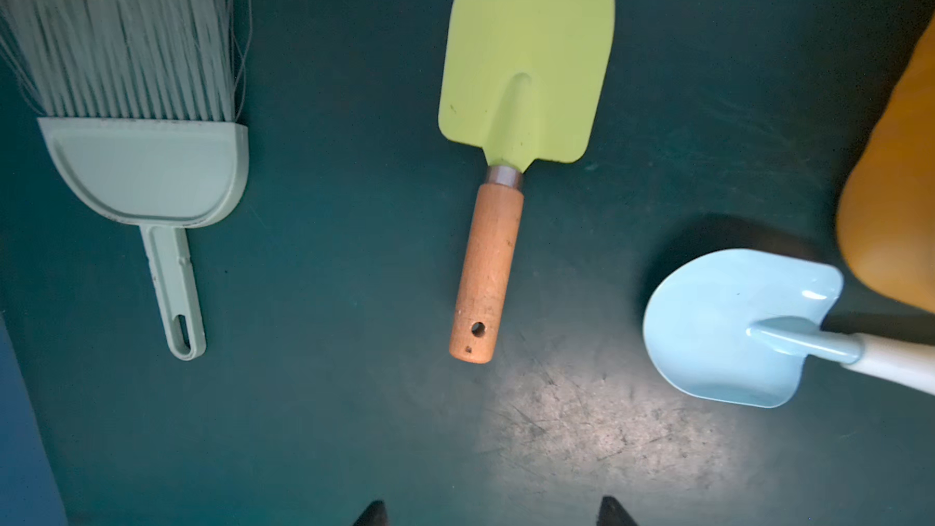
what is distance of the shovel at (735, 313) to the camera
Use inches. 6.9
gripper has to go right for the shovel at (735, 313)? yes
